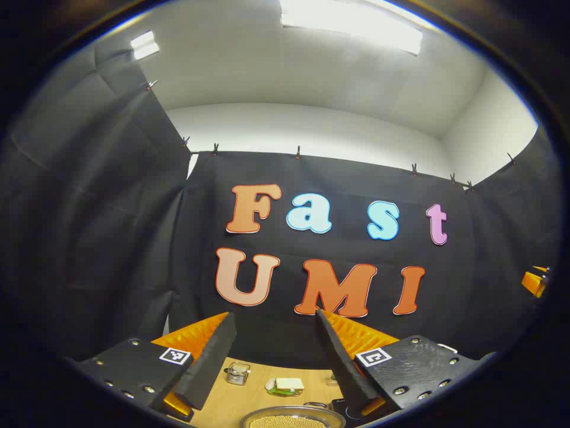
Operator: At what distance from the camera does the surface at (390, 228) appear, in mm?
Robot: 773 mm.
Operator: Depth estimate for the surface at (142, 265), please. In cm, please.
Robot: 58.6 cm.
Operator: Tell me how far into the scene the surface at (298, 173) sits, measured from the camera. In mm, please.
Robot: 970 mm.
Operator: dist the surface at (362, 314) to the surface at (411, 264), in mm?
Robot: 321 mm.
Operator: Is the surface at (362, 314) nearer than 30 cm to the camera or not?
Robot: No.
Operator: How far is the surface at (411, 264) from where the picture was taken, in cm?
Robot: 66.5 cm.
